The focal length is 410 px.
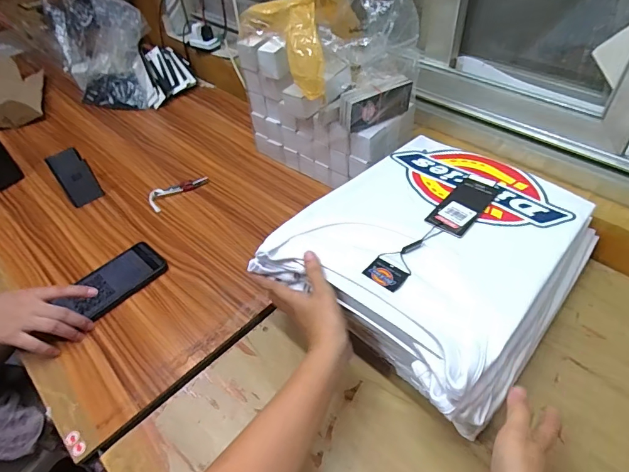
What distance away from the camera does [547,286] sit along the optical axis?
1.436 ft

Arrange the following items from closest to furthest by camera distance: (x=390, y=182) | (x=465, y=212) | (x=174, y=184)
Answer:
(x=465, y=212) → (x=390, y=182) → (x=174, y=184)

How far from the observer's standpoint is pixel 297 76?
57.9cm

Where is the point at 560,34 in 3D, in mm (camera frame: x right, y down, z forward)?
(478, -392, 797)

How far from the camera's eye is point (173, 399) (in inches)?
18.55

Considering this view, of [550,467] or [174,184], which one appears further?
[174,184]

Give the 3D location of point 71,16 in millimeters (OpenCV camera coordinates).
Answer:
(-597, -540, 1011)

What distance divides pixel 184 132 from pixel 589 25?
32.58 inches

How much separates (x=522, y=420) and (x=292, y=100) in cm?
52.2

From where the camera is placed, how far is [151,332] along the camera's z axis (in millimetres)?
556

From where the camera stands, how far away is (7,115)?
94.0 centimetres

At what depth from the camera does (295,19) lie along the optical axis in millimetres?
573

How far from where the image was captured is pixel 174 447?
0.434 meters

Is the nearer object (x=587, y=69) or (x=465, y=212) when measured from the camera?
(x=465, y=212)

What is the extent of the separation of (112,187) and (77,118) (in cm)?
33.0

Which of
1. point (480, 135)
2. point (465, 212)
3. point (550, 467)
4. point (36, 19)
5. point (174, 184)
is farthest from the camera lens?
point (36, 19)

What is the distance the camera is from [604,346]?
49.3 centimetres

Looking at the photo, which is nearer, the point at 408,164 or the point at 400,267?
the point at 400,267

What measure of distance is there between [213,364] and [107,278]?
23.4 centimetres

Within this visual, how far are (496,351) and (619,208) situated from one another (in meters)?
0.345

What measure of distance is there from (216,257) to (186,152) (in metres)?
0.305

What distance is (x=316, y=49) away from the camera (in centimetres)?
55.1

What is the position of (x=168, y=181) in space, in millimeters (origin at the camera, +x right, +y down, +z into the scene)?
(-278, -103, 782)
